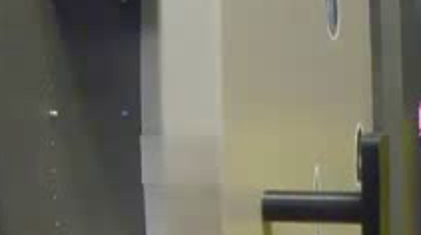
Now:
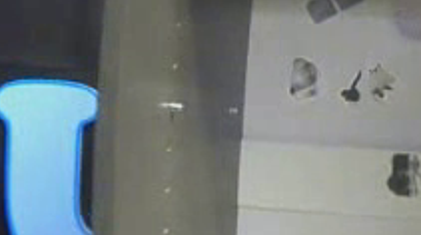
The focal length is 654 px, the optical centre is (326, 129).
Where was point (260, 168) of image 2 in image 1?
[152, 155]
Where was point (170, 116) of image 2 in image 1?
[50, 120]
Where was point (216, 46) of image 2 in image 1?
[109, 67]
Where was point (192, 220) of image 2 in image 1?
[83, 196]
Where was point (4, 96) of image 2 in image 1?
out of view
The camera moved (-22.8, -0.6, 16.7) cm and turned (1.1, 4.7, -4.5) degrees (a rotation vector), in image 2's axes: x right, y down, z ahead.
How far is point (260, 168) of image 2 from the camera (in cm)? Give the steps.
In image 1: (152, 155)
Lens distortion: too large to triangulate
Depth by eye ≈ 63.1 cm
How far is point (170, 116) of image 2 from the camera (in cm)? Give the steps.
In image 1: (50, 120)
Lens distortion: too large to triangulate
Depth by eye ≈ 44.4 cm
